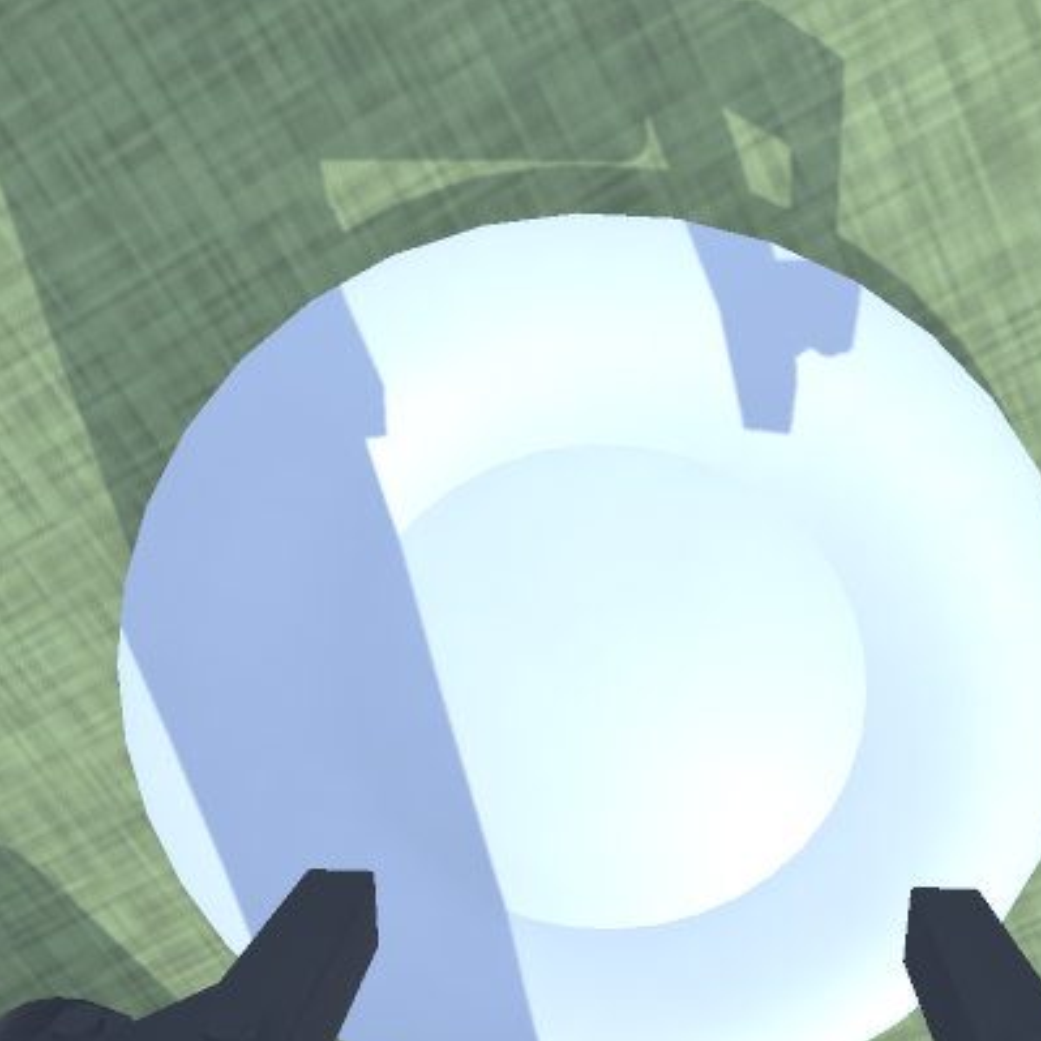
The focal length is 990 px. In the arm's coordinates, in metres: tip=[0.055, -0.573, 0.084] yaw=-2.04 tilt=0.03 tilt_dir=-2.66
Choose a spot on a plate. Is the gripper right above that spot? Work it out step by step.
Plate: at (603, 653)
Going straight down, the gripper lands at: (637, 662)
Error right in the picture ≈ -0.008 m
Error up in the picture ≈ 0.003 m
Picture right, in the arm's axes = (cos(yaw), sin(yaw)) = (cos(-2.04), sin(-2.04)) = (-0.452, -0.892)
Picture up, in the arm's axes = (-sin(yaw), cos(yaw)) = (0.892, -0.452)
Move = error right × picture right + error up × picture up = -0.008 × (-0.452, -0.892) + 0.003 × (0.892, -0.452) = (0.006, 0.006) m
New position = tip + move = (0.055, -0.573) + (0.006, 0.006) = (0.061, -0.567) m
Length of the move = √(0.006² + 0.006²) = 0.008 m
Lined up (within 0.02 m)? 0.008 < 0.02, so yes
